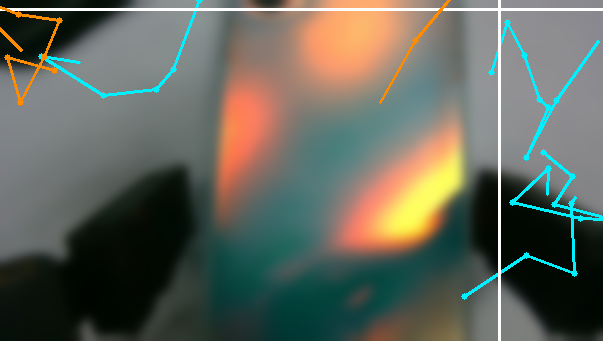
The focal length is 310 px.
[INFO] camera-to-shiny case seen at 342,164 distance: 95 mm
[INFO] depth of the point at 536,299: 63 mm
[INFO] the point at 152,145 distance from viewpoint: 100 mm
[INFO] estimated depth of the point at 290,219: 85 mm
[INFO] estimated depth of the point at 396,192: 94 mm
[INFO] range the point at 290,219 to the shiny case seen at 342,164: 24 mm
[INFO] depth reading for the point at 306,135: 98 mm
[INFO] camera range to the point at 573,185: 98 mm
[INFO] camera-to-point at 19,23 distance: 95 mm
